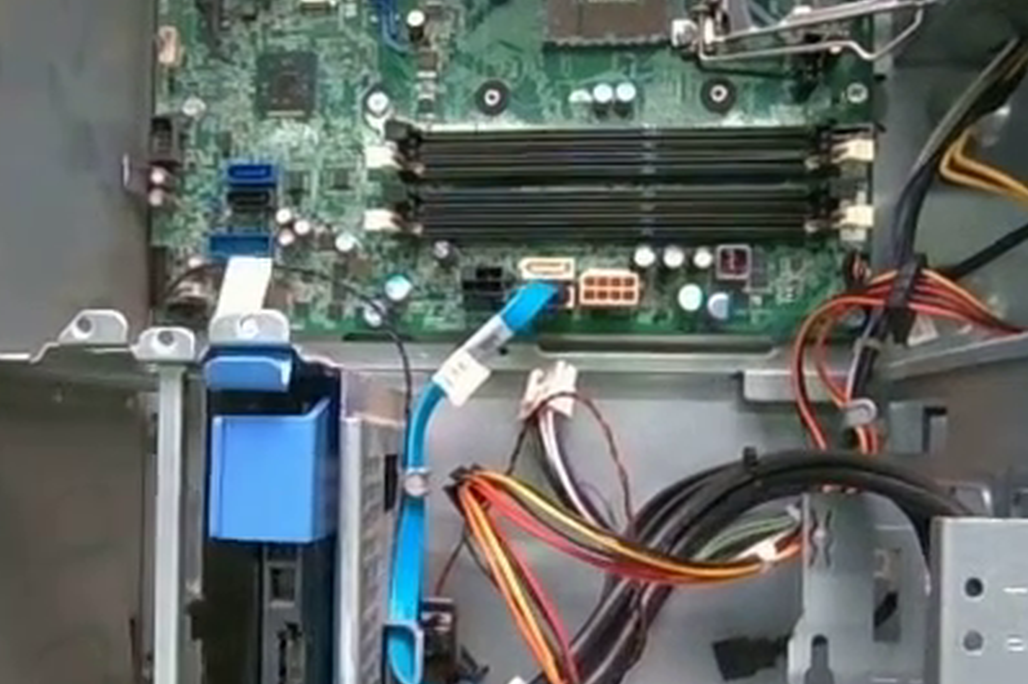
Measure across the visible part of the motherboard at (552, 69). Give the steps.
Real span ~ 24.2 cm
Edge pixels: (158, 69), (874, 69)
Apparent span = 874 - 158 = 716 px
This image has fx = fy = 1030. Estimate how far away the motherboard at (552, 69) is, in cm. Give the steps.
Depth = focal length * real span / apparent span = 1030 * 24.2 / 716 = 34.8 cm
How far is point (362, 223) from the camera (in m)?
0.352
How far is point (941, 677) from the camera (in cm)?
19.0
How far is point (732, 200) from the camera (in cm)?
33.1
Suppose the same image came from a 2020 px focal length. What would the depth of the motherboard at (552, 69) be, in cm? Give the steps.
Depth = focal length * real span / apparent span = 2020 * 24.2 / 716 = 68.3 cm
